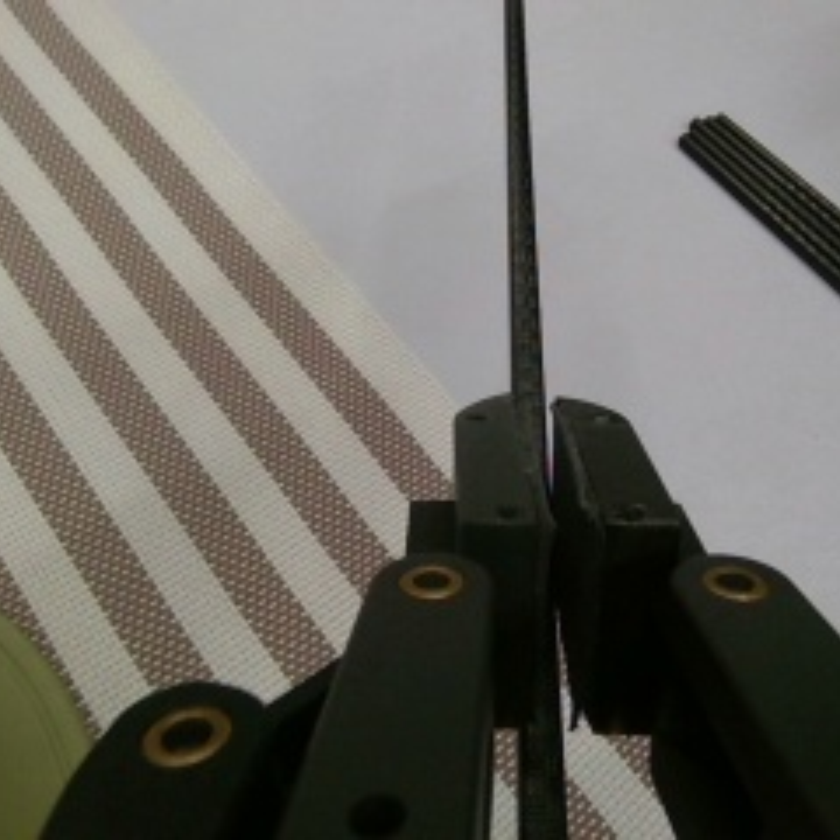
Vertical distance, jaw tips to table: 6.9 cm
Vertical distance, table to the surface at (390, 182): 0.0 cm
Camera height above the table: 17.1 cm
